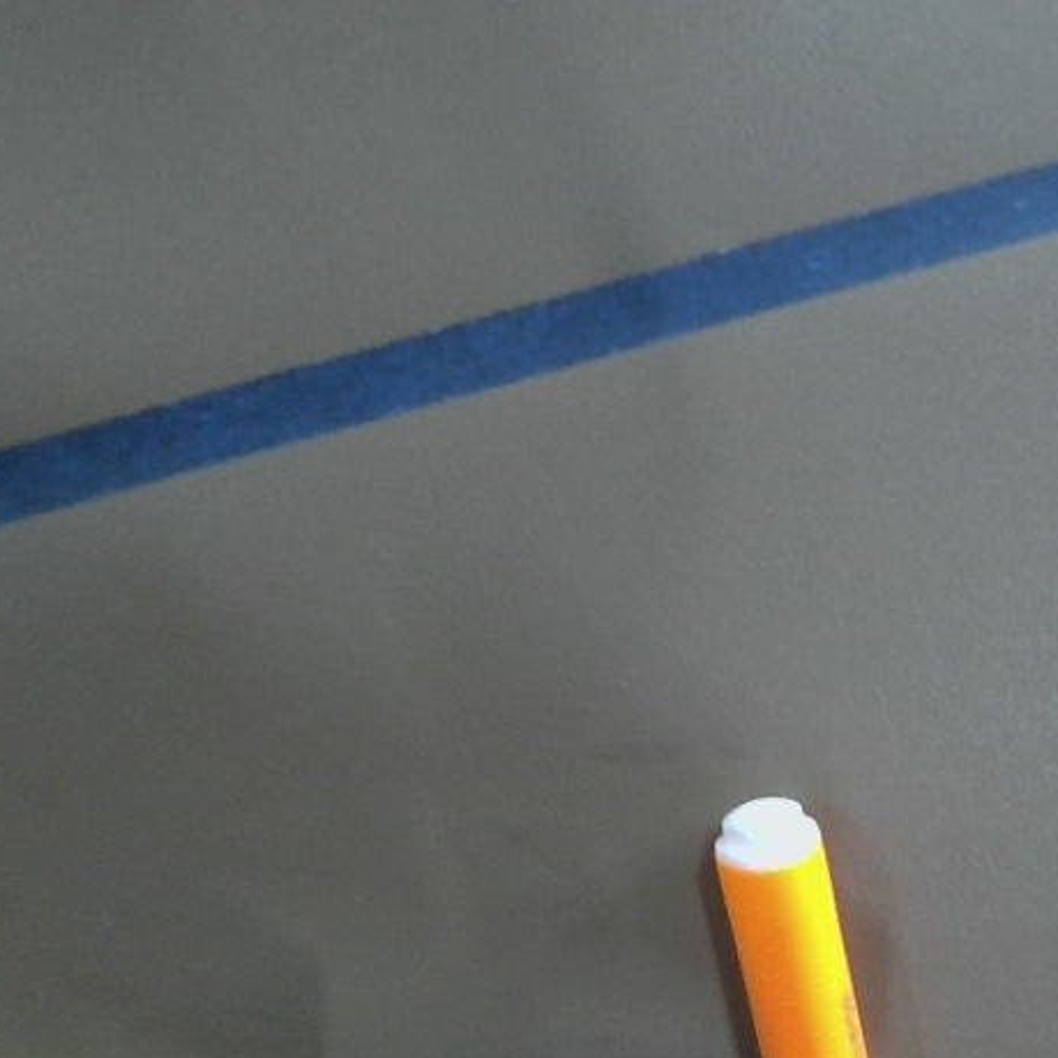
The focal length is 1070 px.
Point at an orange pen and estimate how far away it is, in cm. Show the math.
Pixel: (798, 983)
Endpoints: (741, 969), (845, 946)
Size in the image = sqrt((845 - 741)^2 + (969 - 946)^2) = 107 px
Actual size ≈ 1.6 cm
Distance = focal length * actual size / size in the image = 1070 * 1.6 / 107 = 16.0 cm
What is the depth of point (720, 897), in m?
0.17
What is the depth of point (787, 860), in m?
0.16
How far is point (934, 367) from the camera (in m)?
0.16
